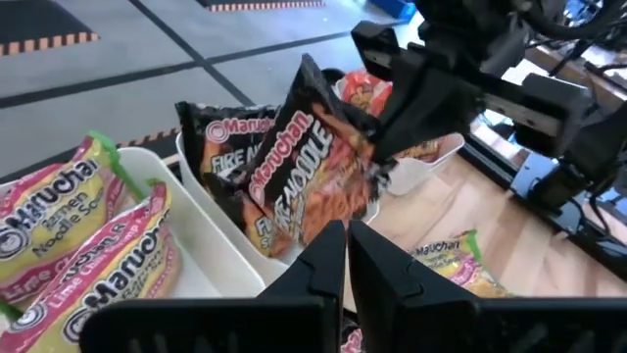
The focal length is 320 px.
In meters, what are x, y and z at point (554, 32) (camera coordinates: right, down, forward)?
(0.167, -0.103, 0.220)

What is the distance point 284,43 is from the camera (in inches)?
98.92

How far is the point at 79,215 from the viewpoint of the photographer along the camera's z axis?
0.238 metres

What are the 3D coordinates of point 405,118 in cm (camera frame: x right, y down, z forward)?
(6.5, -4.5, 23.1)

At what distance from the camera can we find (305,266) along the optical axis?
0.234ft

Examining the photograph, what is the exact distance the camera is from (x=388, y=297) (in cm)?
6.4

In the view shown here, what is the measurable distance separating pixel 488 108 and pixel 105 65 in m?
2.020

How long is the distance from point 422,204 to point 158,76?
1767 millimetres

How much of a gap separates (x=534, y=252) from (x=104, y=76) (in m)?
1.955

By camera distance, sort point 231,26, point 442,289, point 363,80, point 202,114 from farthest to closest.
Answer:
point 231,26 → point 363,80 → point 202,114 → point 442,289

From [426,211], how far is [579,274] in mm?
271

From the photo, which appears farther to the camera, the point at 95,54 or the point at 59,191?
the point at 95,54

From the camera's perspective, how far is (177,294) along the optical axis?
29.8cm

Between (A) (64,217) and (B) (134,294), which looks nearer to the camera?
(B) (134,294)

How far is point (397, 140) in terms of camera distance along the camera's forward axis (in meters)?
0.231

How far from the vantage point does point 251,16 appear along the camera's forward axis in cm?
264.9

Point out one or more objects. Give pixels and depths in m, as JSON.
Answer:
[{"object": "dark noodle packet", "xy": [313, 172], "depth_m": 0.244}]

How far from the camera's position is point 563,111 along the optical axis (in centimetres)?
17.4
